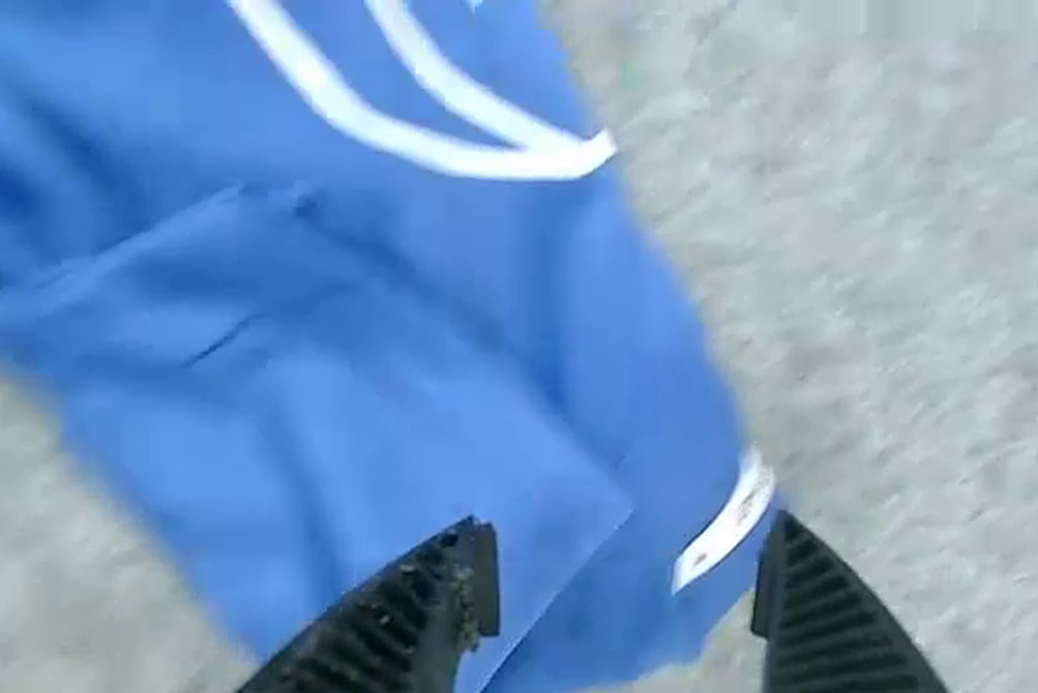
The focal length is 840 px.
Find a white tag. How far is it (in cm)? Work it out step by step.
Location: (726, 525)
Endpoints: (692, 581), (766, 466)
Span in pixels = sqrt((766 - 692)^2 + (581 - 466)^2) = 137 px
Real span ≈ 3.7 cm
Distance = focal length * real span / span in pixels = 840 * 3.7 / 137 = 22.7 cm
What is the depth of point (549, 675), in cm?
22.7
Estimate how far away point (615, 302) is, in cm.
19.6
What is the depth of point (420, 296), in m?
0.182
